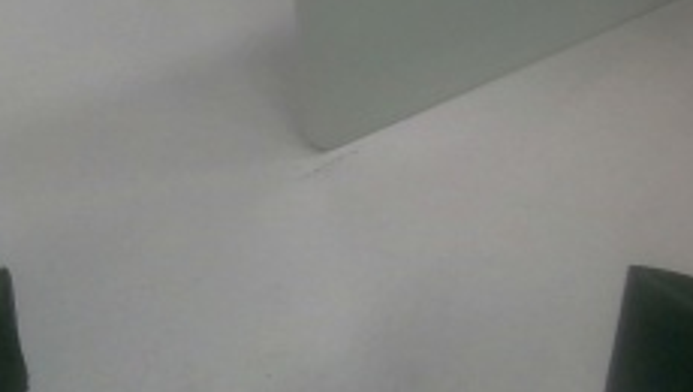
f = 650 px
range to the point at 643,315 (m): 0.089
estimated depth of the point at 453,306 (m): 0.161
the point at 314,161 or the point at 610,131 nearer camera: point at 314,161
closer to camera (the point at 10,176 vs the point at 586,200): point at 10,176
